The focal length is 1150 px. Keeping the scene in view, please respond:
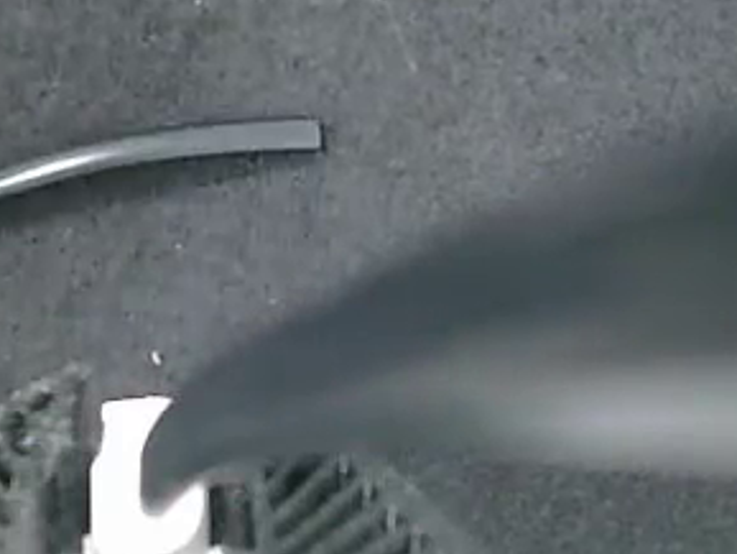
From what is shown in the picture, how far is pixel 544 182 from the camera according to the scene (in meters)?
0.164

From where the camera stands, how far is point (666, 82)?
0.170 m

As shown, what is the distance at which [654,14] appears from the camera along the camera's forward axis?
171 millimetres

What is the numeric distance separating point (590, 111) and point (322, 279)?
0.045 m

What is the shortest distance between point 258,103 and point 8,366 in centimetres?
5.2

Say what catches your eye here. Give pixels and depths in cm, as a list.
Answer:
- small white plug (151, 539): 11.8 cm

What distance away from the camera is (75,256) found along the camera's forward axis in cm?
16.4

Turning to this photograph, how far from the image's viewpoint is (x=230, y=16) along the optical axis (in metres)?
0.167

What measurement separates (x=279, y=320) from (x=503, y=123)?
0.045 metres

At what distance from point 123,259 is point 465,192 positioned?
0.050 metres

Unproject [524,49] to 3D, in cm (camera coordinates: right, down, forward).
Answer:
(2.2, -3.3, 16.9)

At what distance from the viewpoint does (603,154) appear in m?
0.164

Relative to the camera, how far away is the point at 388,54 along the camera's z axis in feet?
0.551

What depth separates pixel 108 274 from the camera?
164 millimetres

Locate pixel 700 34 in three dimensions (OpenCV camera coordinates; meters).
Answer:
(0.047, -0.034, 0.171)
